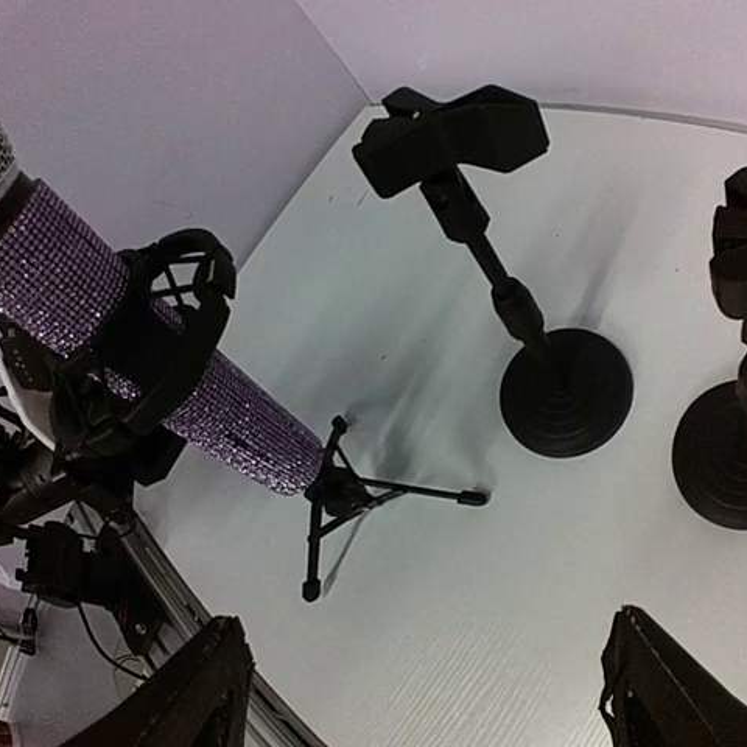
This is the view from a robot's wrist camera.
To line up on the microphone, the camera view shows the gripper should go up.
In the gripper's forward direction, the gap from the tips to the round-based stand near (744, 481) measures 18.8cm.
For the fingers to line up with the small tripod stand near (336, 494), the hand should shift 6.4cm to the left.
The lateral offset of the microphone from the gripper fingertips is 12.2cm to the left.
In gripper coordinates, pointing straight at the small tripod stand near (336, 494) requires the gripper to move down.
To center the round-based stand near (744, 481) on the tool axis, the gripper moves 21.8cm to the right and 11.7cm down.
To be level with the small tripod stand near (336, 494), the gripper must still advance 25.0cm.
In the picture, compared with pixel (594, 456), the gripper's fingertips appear lower.
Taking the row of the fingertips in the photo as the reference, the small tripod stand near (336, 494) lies above it.
